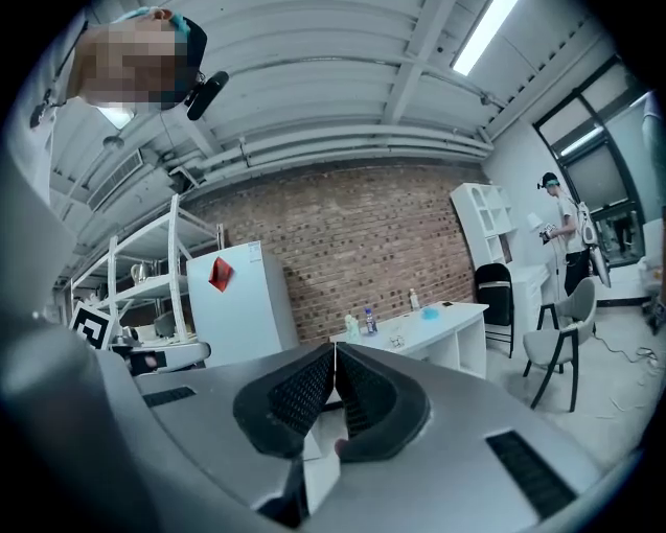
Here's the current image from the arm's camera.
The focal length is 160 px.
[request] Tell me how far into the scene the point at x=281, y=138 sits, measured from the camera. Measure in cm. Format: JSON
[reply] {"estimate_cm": 114.0}
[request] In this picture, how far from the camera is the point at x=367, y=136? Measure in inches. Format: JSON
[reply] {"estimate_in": 54.7}
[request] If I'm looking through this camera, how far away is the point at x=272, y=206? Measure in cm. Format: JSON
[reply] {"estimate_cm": 149.7}
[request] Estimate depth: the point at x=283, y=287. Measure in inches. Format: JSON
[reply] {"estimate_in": 47.5}
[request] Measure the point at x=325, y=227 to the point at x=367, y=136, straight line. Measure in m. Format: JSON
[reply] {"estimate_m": 1.108}
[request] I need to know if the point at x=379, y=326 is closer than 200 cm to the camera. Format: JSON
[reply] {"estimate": true}
